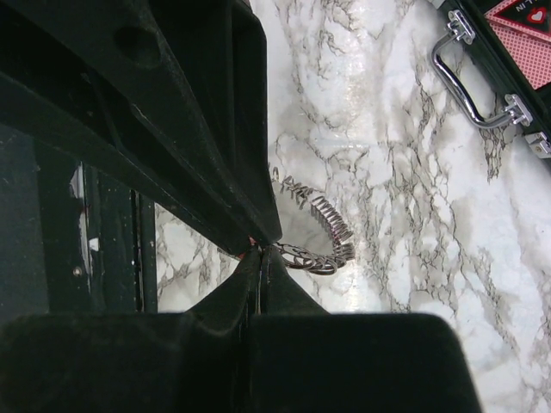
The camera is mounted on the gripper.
### Who is nearer to the camera, the surface at (318, 48) or the surface at (188, 208)?
A) the surface at (188, 208)
B) the surface at (318, 48)
A)

### closer to camera: the surface at (73, 101) or the surface at (362, 236)?
A) the surface at (73, 101)
B) the surface at (362, 236)
A)

### For my depth test, please say which of the surface at (69, 204) and the surface at (269, 280) is the farther object.
A) the surface at (69, 204)
B) the surface at (269, 280)
A)

### What depth would a depth sensor at the camera report for the surface at (379, 44)?
A) 35.5 centimeters
B) 51.7 centimeters
A)

